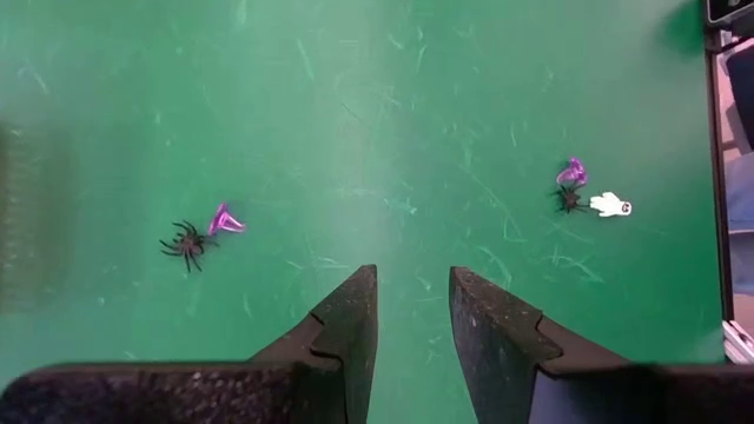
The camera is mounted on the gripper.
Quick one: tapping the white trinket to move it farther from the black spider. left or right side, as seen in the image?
Left
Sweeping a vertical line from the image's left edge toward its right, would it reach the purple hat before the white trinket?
Yes
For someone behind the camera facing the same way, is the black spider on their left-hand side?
Yes
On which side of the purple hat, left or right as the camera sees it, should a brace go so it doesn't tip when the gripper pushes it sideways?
Left
